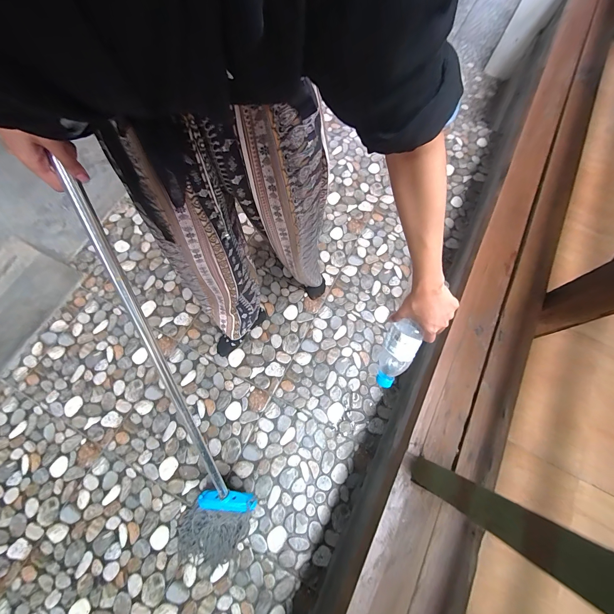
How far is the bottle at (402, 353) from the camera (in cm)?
54.6
